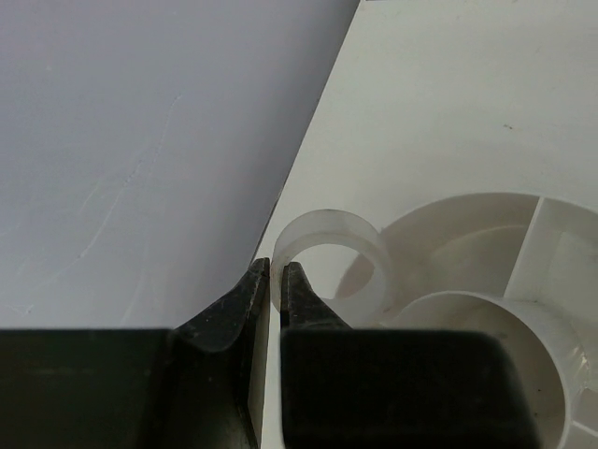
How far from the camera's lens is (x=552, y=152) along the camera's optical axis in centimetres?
21.8

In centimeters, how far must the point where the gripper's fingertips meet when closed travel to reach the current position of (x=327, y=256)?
16.7

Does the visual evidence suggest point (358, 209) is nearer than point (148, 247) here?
Yes

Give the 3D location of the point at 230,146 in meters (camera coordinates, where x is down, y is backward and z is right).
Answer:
(-0.079, -0.356, -0.060)

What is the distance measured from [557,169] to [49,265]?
1.192 feet

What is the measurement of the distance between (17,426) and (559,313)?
23.8 centimetres

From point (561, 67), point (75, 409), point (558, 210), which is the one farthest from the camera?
point (561, 67)

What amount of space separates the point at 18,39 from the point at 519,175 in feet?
1.064

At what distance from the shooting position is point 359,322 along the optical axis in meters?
0.177

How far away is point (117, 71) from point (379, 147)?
209 millimetres

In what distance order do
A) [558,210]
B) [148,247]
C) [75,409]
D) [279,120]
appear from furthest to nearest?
[279,120]
[148,247]
[558,210]
[75,409]

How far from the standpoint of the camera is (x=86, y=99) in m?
0.262

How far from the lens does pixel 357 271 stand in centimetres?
18.1

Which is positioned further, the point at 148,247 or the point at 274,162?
the point at 274,162

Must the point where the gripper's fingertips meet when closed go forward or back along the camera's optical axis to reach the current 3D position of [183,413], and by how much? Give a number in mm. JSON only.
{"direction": "back", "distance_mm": 103}

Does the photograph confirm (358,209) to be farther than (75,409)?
Yes

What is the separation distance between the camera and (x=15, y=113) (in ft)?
0.783

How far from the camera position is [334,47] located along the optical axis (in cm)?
38.9

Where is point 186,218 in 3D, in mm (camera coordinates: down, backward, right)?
(-9, -355, -102)

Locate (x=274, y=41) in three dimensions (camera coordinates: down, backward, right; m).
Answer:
(-0.175, -0.343, -0.017)

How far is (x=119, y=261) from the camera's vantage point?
326mm

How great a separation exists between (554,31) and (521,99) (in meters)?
0.045

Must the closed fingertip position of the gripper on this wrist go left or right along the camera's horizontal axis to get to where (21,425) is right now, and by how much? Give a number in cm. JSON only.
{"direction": "left", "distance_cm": 1.7}

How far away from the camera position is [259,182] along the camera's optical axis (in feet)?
1.296

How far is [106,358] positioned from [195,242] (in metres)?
0.349

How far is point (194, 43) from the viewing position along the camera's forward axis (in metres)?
0.296

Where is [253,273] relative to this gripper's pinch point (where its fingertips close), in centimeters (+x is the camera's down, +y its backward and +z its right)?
(-0.1, 2.4, -0.8)
